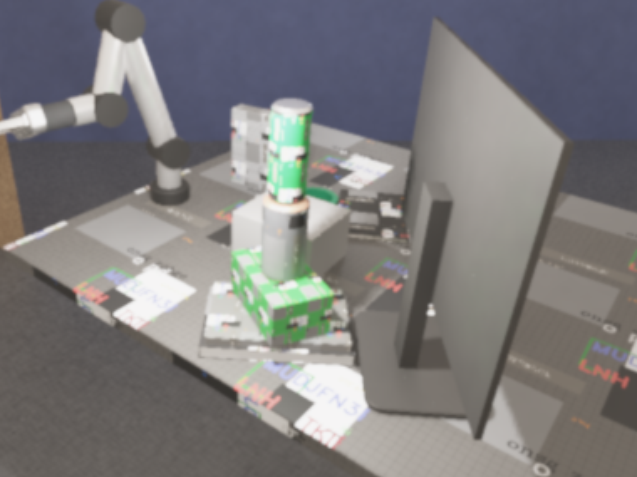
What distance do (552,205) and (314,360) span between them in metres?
0.48

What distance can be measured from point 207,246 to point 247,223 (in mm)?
126

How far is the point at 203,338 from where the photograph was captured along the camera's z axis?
0.88 meters

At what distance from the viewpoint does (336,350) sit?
0.89 m

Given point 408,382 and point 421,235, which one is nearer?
point 421,235

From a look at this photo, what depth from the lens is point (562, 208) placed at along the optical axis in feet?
4.67

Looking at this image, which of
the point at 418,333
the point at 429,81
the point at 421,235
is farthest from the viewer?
the point at 429,81

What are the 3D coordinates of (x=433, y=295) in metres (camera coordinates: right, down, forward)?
(0.151, 0.076, 0.826)

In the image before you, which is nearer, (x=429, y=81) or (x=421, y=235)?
(x=421, y=235)

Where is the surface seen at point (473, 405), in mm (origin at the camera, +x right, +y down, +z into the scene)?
(157, 171, 640)

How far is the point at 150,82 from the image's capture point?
3.750 feet

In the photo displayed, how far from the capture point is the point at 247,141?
1.35 metres

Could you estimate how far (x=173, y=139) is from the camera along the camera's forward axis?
122.2 centimetres

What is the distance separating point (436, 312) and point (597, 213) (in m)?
0.78

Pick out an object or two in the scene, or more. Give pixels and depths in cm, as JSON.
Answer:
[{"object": "book", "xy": [374, 216], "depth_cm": 129.6}, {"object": "monitor", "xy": [463, 240], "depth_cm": 70.9}, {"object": "box", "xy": [280, 302], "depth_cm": 83.8}]

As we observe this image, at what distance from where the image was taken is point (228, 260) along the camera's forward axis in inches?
44.01

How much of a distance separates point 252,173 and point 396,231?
363 mm

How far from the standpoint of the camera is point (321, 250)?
1.06 metres
